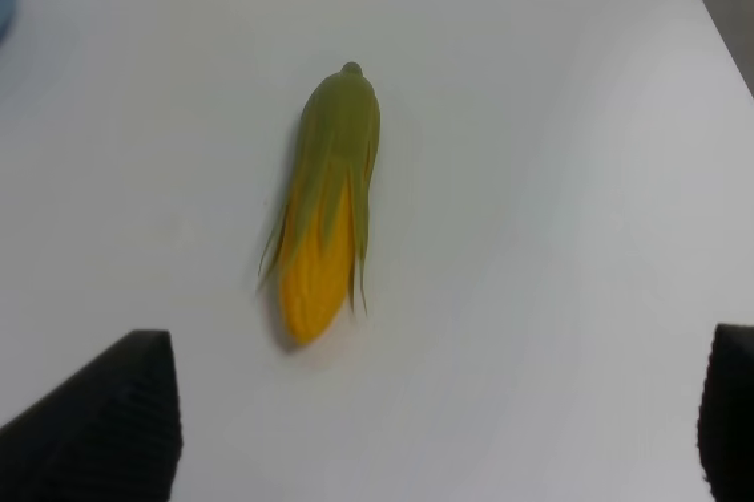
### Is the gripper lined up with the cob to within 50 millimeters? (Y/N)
N

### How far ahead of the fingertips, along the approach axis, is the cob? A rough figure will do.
Around 296 millimeters

